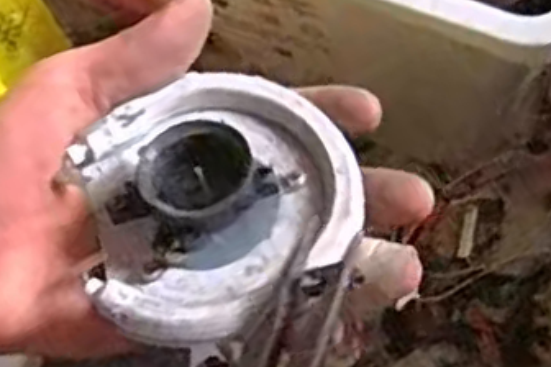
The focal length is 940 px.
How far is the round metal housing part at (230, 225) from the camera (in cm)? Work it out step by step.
Edges: (67, 177), (363, 177)
Actual span ≈ 9.6 cm
Span in the image = 363 − 67 = 296 px
Distance = focal length × actual span / span in the image = 940 × 9.6 / 296 = 30.5 cm
